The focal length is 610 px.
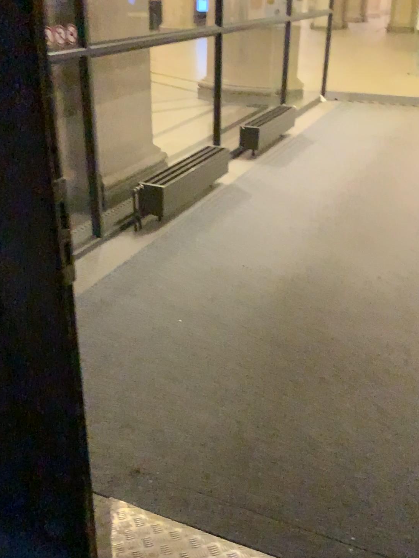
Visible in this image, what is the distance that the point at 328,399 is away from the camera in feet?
7.94

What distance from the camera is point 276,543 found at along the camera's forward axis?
1.78 m

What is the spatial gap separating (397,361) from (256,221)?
1.77m

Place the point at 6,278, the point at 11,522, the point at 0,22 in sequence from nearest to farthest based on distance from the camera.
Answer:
the point at 0,22 < the point at 6,278 < the point at 11,522

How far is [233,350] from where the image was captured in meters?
2.73

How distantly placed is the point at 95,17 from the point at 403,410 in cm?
332

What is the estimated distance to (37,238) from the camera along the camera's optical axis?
114 centimetres

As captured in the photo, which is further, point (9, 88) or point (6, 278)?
point (6, 278)

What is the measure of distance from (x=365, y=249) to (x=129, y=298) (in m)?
1.52

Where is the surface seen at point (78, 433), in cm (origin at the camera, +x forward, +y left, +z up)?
(137, 30, -35)

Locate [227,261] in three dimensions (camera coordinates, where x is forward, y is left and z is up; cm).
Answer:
(359, -11, 10)

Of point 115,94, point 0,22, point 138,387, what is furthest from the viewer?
point 115,94

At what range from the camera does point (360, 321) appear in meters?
2.97

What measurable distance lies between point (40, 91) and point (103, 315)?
2.01m

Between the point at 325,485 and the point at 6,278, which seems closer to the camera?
the point at 6,278

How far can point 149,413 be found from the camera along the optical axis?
2326 mm

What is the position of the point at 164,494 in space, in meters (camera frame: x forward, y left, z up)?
(1.94, 0.14, -0.69)

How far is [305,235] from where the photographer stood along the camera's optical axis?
3951mm

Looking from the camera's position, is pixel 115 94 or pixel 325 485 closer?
pixel 325 485

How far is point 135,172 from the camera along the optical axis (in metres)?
4.60

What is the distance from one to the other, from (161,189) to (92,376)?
77.8 inches

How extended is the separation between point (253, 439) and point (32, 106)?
1.52m

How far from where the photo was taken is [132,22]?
437 centimetres
